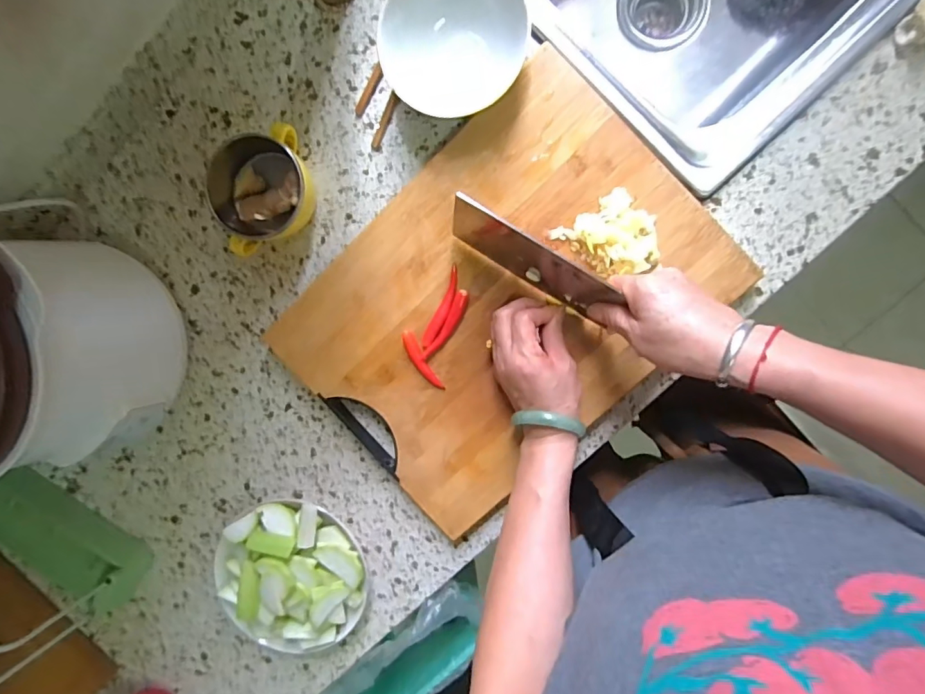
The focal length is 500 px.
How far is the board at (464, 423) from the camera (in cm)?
48.6
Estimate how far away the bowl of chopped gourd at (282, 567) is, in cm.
53.3
